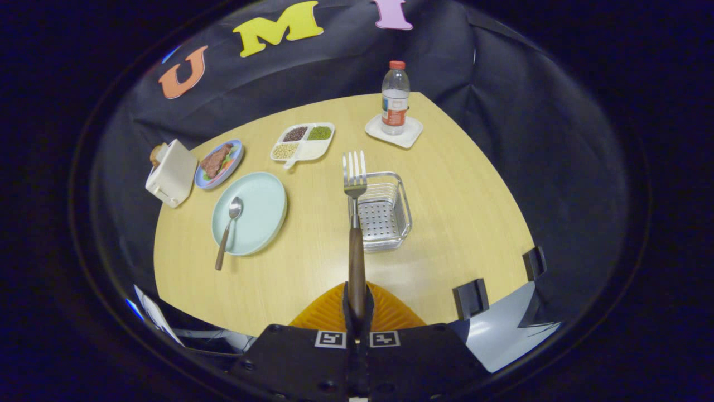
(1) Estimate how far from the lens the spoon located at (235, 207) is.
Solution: About 331 millimetres from the camera.
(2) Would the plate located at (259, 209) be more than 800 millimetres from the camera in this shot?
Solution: Nope.
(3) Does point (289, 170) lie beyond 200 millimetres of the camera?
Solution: Yep.
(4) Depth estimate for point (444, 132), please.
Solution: Around 411 millimetres.
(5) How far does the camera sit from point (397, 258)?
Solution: The camera is 266 millimetres from point (397, 258).
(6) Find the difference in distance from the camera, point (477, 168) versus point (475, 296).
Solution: 145 millimetres behind.
